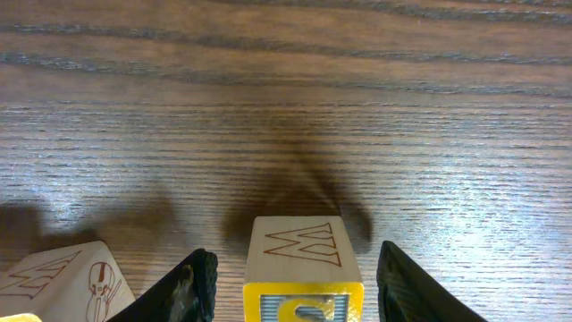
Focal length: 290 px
side shift to align with the wooden cube at (302,278) ... Right: 0.5 centimetres
